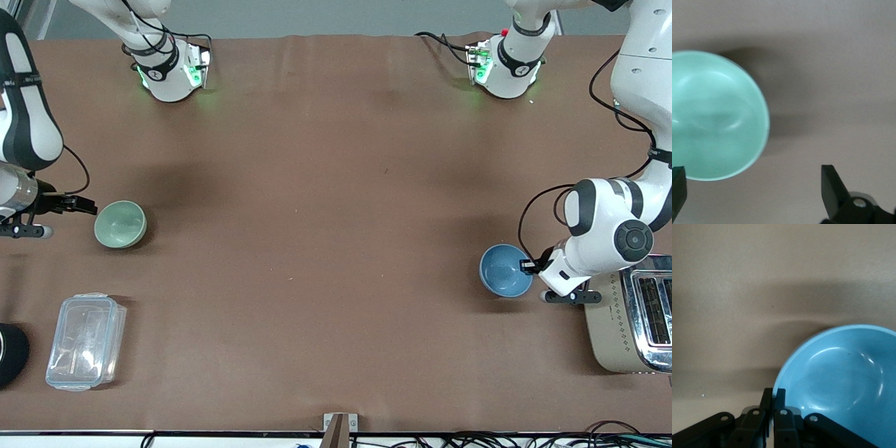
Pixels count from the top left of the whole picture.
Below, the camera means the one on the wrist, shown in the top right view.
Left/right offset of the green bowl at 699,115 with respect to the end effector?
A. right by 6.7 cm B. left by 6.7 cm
B. left by 6.7 cm
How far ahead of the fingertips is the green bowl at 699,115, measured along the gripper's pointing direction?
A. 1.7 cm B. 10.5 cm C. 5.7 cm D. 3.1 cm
B. 10.5 cm
